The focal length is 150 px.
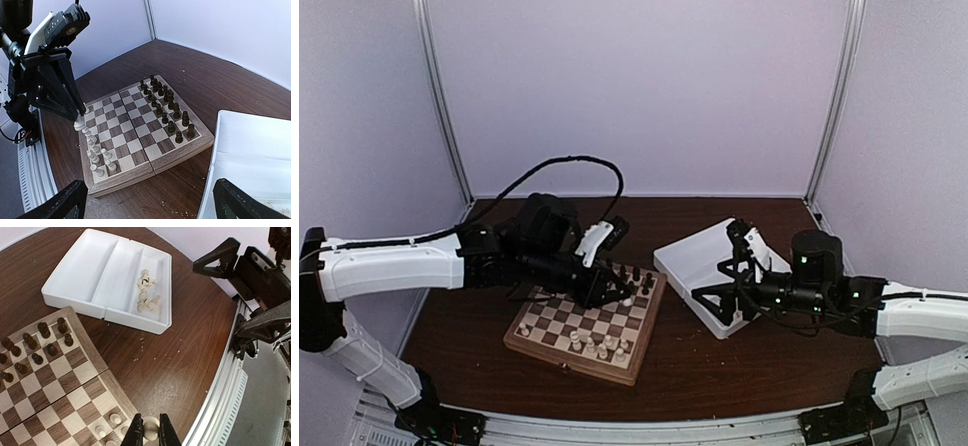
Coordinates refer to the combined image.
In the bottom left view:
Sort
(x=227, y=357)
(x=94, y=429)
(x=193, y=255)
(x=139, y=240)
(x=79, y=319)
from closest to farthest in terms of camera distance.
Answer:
(x=94, y=429) < (x=79, y=319) < (x=227, y=357) < (x=139, y=240) < (x=193, y=255)

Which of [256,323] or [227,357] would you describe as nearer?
[256,323]

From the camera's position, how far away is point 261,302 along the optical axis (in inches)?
6.60

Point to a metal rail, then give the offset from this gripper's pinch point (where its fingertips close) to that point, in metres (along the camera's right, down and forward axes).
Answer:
(227, 386), offset (0.210, 0.071, 0.274)

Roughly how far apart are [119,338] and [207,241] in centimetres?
53.6

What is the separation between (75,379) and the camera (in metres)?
0.221

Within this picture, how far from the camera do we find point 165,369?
31.8cm

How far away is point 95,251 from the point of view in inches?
14.42

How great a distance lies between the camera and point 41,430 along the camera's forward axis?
167 millimetres

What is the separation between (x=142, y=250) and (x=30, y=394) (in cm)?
45.5

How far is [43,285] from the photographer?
27.7 centimetres

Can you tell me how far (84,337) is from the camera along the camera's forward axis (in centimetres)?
25.2

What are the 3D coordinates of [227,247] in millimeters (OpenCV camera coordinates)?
(98, -117, 151)

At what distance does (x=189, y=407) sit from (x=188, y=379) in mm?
63

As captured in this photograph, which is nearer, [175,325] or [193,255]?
[175,325]

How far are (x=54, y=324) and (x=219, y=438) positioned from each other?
0.439 m

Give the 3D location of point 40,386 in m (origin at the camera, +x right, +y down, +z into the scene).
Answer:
(-0.171, 0.072, 0.193)

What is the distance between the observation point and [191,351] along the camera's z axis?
14.28 inches
